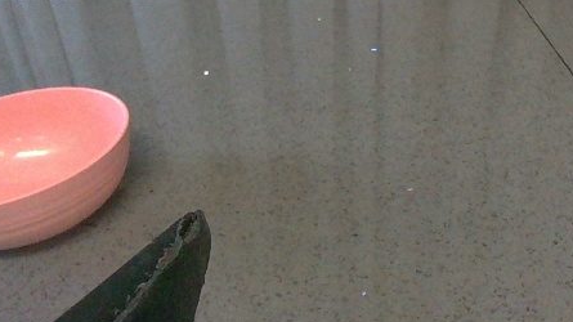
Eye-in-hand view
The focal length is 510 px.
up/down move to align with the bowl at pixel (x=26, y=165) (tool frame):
Down by 139mm.
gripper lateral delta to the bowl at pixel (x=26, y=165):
Left by 237mm.
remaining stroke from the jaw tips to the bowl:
204mm.
